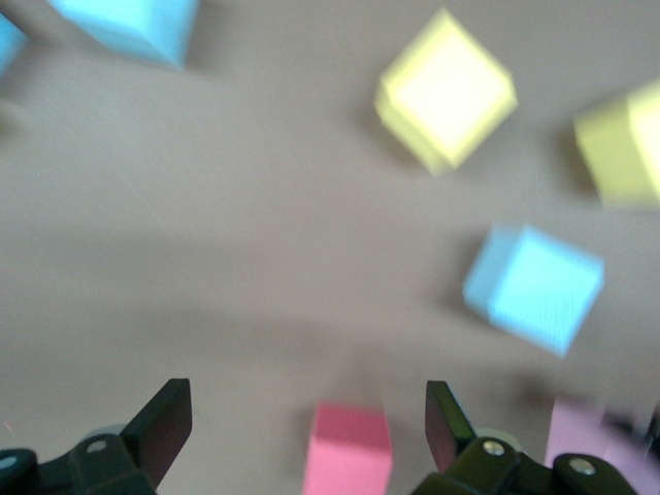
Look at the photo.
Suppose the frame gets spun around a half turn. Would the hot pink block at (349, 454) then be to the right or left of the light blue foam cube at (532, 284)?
right

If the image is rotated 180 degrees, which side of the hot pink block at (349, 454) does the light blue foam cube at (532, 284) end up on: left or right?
left

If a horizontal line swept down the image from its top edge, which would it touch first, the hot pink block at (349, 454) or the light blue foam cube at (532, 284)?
the light blue foam cube

